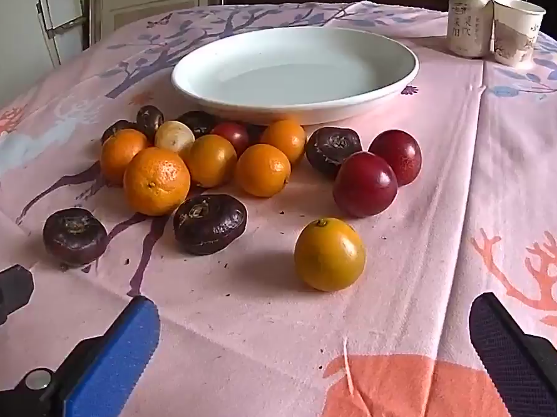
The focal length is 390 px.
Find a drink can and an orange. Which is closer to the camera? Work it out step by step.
Drink can: at (469, 24), depth ≈ 45.2 cm
Orange: at (156, 179), depth ≈ 23.5 cm
Depths: 23.5 < 45.2
Closer: orange
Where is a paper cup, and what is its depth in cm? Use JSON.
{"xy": [517, 19], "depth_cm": 40.4}
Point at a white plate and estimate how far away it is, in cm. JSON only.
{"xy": [312, 75], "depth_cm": 42.1}
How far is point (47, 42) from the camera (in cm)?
120.6
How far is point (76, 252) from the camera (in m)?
0.20
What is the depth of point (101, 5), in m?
1.30
